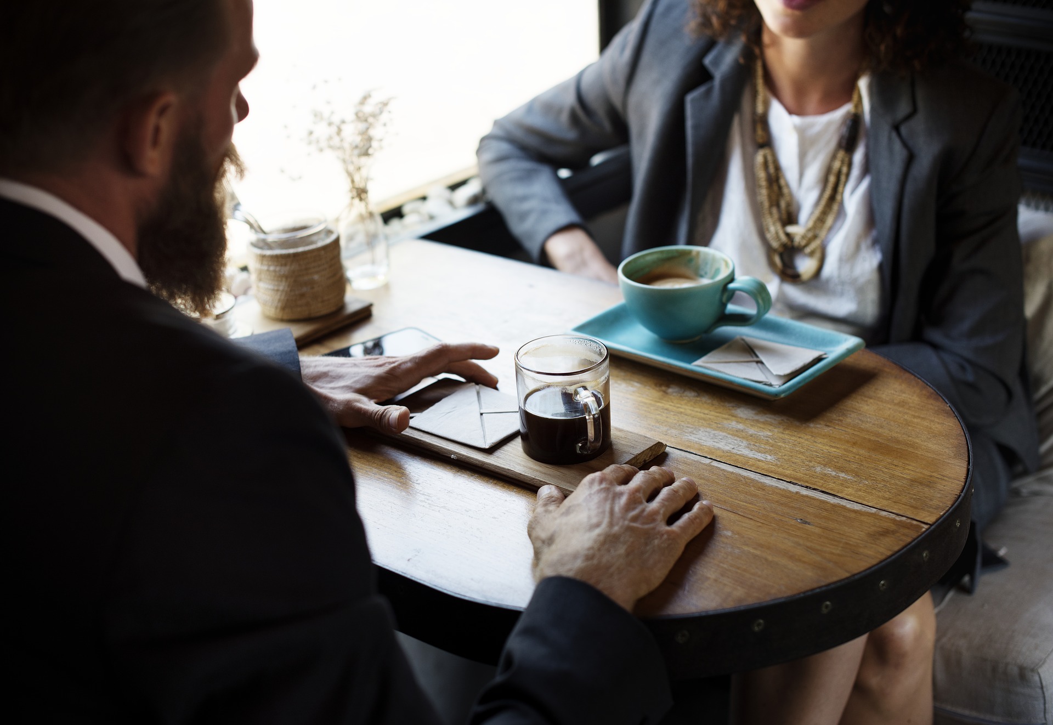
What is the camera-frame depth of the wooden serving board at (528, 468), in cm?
99.3
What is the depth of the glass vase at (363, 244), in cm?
161.9
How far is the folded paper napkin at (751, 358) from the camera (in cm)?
117.7
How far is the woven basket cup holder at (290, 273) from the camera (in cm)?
140.4
